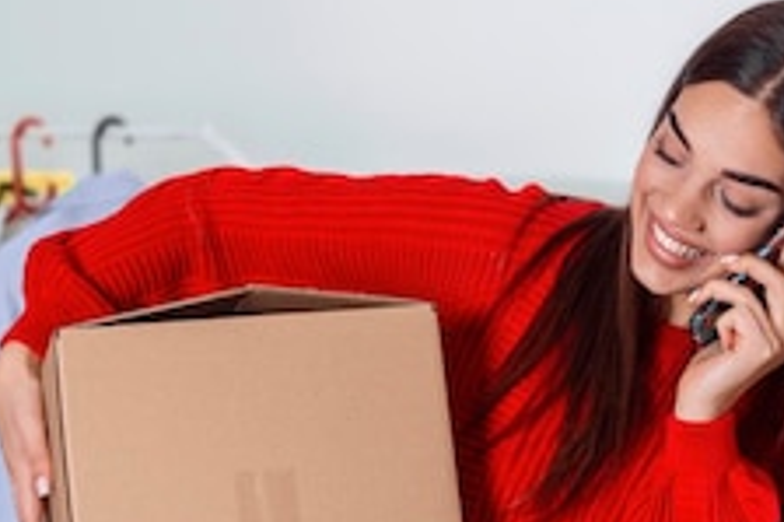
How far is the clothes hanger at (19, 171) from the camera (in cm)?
256.0
